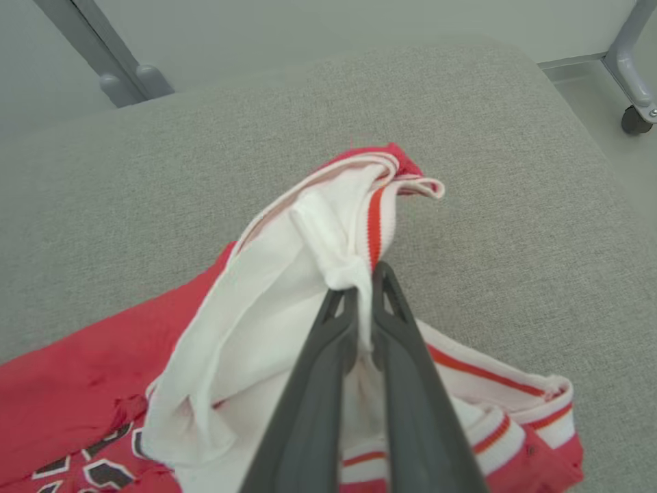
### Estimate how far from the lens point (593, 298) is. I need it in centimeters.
Around 21.8 centimeters.

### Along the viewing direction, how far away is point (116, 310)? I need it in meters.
Around 0.244 meters.

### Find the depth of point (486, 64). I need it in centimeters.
Around 32.6 centimeters.

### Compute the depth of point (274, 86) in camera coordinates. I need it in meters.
Around 0.332 meters.

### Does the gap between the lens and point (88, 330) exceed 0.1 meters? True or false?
True.

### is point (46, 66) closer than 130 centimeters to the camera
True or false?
True.

